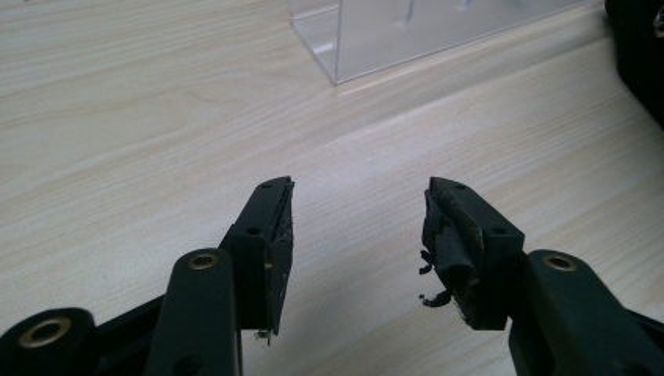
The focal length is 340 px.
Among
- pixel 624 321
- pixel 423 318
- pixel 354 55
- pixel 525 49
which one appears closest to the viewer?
pixel 624 321

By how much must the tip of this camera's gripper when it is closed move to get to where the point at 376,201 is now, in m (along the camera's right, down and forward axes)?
(0.011, -0.001, 0.046)

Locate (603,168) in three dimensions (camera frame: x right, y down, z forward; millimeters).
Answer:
(140, -10, 173)

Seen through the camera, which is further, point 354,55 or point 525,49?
point 525,49

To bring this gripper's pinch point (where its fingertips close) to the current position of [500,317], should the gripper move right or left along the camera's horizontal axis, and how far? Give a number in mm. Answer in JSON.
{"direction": "right", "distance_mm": 28}

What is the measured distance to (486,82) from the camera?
7.98 inches

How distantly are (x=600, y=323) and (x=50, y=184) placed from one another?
0.203m

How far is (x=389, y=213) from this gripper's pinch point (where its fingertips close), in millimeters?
46

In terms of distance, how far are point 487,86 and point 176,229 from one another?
186mm

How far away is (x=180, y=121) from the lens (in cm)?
17.9

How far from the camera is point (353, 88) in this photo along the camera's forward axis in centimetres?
19.5

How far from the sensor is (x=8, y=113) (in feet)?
0.582

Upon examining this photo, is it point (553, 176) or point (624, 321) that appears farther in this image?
point (553, 176)

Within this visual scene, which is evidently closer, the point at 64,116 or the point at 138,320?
the point at 138,320

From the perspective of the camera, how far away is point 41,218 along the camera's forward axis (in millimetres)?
148

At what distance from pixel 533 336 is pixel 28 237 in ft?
0.610

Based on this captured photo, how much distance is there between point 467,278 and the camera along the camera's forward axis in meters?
0.078

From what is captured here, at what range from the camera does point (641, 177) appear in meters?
0.171

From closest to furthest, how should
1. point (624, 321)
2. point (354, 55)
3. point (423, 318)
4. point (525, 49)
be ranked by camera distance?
1. point (624, 321)
2. point (423, 318)
3. point (354, 55)
4. point (525, 49)

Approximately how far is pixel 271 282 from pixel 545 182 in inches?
6.00

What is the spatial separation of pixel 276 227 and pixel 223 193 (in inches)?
3.30

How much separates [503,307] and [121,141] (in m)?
0.181

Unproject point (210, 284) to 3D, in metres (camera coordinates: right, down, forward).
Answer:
(-0.023, 0.018, 0.063)

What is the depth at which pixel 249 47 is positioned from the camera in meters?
0.210

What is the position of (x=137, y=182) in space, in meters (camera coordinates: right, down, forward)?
(-0.092, -0.003, 0.159)

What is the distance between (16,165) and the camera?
0.530 ft

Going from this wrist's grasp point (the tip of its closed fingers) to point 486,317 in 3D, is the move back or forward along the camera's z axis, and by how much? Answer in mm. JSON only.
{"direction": "back", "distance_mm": 37}
